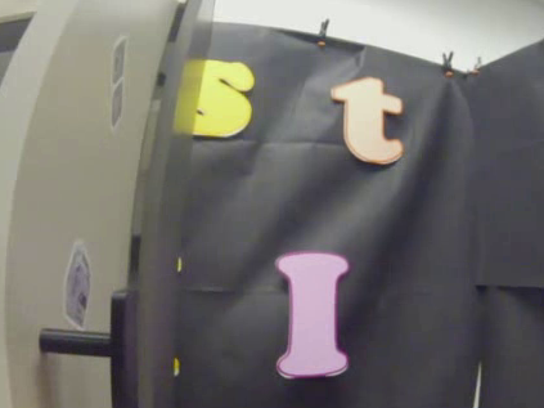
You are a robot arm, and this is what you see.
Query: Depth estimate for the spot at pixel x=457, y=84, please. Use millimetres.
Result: 1069 millimetres
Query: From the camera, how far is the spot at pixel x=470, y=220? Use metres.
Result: 0.951 metres
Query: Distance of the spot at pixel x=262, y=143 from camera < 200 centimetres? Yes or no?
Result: Yes
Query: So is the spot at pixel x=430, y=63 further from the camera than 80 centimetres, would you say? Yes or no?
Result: Yes
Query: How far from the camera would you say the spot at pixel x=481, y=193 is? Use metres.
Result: 0.955 metres
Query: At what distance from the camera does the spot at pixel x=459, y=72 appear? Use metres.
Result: 1.082 metres
